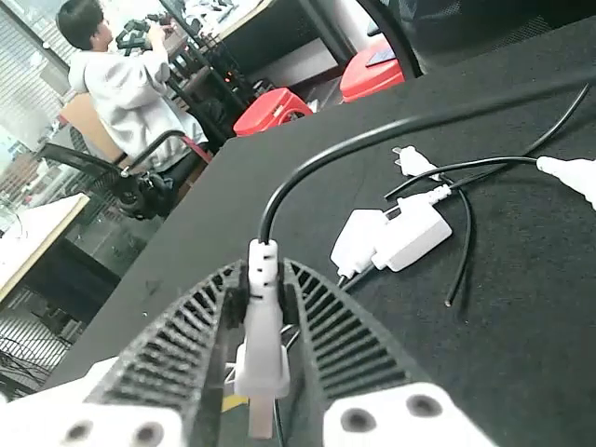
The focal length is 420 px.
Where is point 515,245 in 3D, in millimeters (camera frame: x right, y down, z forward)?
(131, 17, 250)

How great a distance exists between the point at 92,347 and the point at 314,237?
367 mm

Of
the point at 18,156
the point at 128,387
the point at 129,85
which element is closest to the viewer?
the point at 128,387

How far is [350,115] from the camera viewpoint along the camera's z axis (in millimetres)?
540

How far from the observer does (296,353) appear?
307 millimetres

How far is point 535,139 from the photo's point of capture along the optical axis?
11.72 inches

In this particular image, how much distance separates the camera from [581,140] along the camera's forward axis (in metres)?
0.271

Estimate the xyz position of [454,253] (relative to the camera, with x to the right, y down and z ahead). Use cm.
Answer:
(10.6, 2.4, 27.7)

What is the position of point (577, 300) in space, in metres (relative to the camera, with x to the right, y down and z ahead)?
(0.139, 0.041, 0.207)

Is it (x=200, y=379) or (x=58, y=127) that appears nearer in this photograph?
(x=200, y=379)

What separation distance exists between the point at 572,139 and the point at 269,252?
0.805 ft

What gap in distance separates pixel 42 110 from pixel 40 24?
59.3 cm

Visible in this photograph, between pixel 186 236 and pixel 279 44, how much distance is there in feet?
6.502

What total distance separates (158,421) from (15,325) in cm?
229.2

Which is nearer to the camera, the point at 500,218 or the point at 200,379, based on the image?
the point at 200,379

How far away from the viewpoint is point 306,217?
43.5 centimetres

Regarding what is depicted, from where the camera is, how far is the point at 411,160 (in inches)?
13.58

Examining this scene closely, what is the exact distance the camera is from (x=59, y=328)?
6.671 feet

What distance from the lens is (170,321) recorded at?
101mm

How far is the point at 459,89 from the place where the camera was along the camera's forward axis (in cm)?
40.9

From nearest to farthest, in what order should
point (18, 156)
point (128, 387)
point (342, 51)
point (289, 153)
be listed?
point (128, 387), point (289, 153), point (342, 51), point (18, 156)

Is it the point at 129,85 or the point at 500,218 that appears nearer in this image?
the point at 500,218

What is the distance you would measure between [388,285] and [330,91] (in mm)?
2114
